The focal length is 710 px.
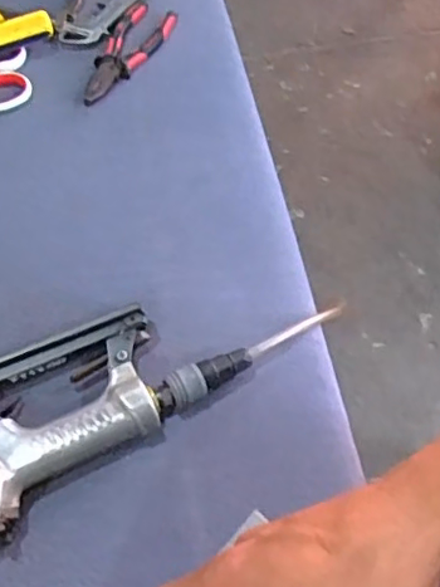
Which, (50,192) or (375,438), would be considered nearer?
(50,192)

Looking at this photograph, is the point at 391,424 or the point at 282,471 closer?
the point at 282,471

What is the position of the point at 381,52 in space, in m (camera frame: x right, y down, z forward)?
(0.415, -0.622, 1.805)

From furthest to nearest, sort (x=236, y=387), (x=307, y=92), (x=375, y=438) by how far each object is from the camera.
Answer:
(x=307, y=92) → (x=375, y=438) → (x=236, y=387)

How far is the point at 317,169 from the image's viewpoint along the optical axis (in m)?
1.626

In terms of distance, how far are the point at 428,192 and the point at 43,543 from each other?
1.348 meters

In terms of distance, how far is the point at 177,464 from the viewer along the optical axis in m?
0.541

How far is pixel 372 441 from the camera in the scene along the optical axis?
132.1 centimetres

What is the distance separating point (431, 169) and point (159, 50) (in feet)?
3.556

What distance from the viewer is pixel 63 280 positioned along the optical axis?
23.67 inches

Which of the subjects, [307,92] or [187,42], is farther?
[307,92]

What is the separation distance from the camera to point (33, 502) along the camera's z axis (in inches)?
20.39

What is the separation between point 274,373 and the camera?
0.586 metres

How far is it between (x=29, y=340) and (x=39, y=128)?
0.714 feet

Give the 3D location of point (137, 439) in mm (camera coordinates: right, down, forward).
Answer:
(-63, 111, 546)

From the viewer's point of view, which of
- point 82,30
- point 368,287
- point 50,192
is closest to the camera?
point 50,192

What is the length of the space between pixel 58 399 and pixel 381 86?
143.2cm

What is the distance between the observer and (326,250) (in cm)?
152.8

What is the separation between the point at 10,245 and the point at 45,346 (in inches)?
4.37

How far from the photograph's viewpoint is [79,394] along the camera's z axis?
55.7 centimetres

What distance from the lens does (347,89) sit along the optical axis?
1729 millimetres

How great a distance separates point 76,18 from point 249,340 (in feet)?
1.356

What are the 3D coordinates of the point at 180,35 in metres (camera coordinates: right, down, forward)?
(-0.043, -0.279, 0.745)
